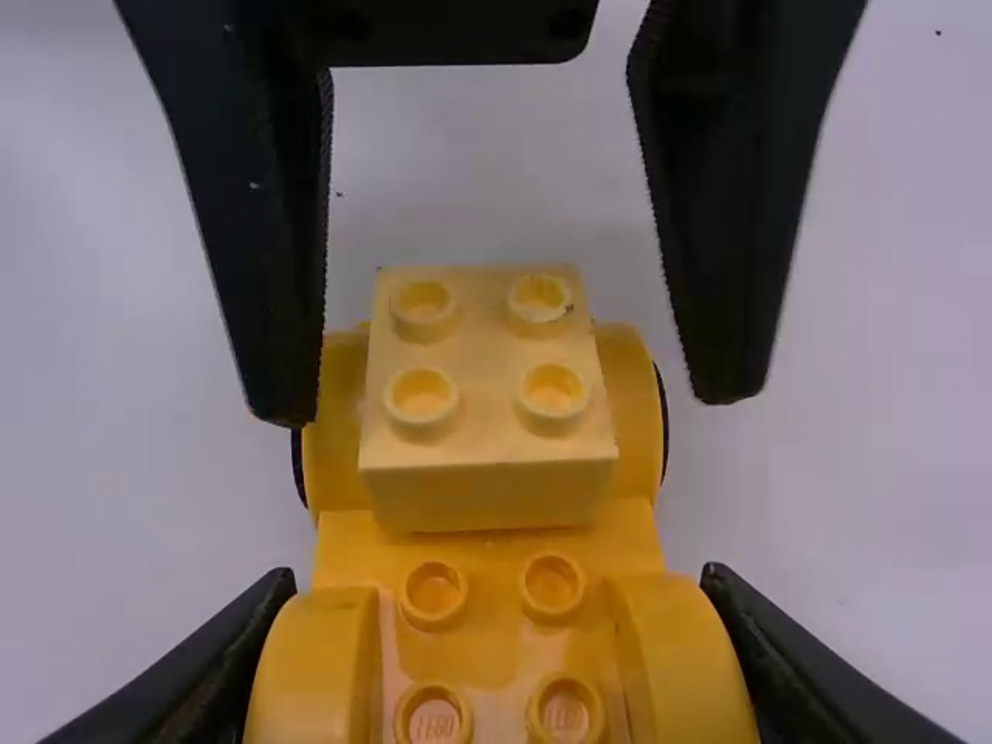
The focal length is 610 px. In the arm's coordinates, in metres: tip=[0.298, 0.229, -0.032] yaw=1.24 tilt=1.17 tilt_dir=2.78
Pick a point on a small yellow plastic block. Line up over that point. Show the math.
Small yellow plastic block: pixel (487, 425)
Going straight down, the gripper lands at: (502, 601)
Error right in the picture: about -0.004 m
Error up in the picture: about 0.010 m
Picture right, in the arm's axes = (cos(yaw), sin(yaw)) = (cos(1.24), sin(1.24)) = (0.325, 0.946)
Picture up, in the arm's axes = (-sin(yaw), cos(yaw)) = (-0.946, 0.325)
Move = error right * picture right + error up * picture up = -0.004 * (0.325, 0.946) + 0.010 * (-0.946, 0.325) = (-0.011, -0.001) m
Target = tip + move = (0.298, 0.229) + (-0.011, -0.001) = (0.287, 0.228) m
Length of the move = sqrt((-0.011)^2 + (-0.001)^2) = 0.011 m
Lined up to begin with (within 0.02 m)? 0.011 < 0.02, so yes
